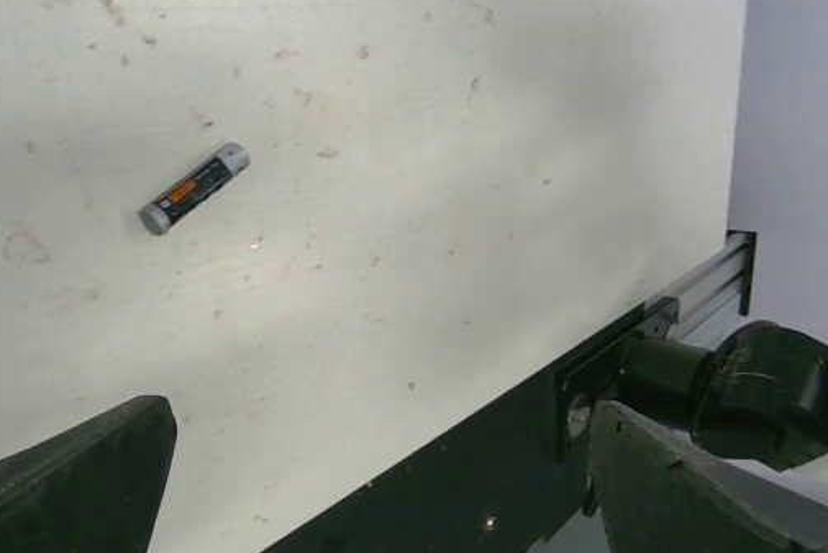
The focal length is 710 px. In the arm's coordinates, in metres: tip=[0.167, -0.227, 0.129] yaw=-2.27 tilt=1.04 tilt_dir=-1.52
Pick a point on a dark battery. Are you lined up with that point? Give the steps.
Dark battery: at (197, 186)
Going straight down, the gripper lands at: (96, 321)
Gap right in the picture ≈ 0.034 m
Gap up in the picture ≈ 0.040 m
Picture right, in the arm's axes = (cos(yaw), sin(yaw)) = (cos(-2.27), sin(-2.27)) = (-0.644, -0.765)
Picture up, in the arm's axes = (-sin(yaw), cos(yaw)) = (0.765, -0.644)
Move = gap right * picture right + gap up * picture up = 0.034 * (-0.644, -0.765) + 0.040 * (0.765, -0.644) = (0.009, -0.052) m
Goal = tip + move = (0.167, -0.227) + (0.009, -0.052) = (0.176, -0.279) m
Distance to move = sqrt(0.009^2 + (-0.052)^2) = 0.053 m
Lined up (within 0.02 m)? 0.053 >= 0.02, so no
